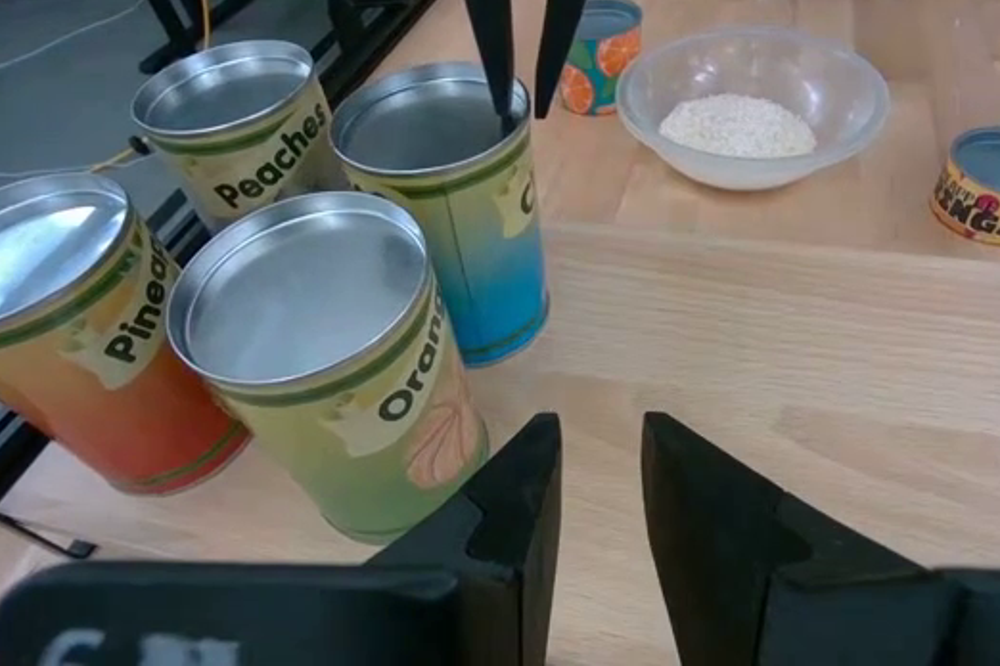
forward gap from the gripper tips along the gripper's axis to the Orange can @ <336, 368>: 31 mm
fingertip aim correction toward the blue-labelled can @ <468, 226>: left: 34 mm, then up: 17 mm
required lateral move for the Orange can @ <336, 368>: left
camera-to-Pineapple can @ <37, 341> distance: 169 mm
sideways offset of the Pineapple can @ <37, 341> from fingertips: left: 149 mm
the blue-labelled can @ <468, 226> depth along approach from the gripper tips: 107 mm
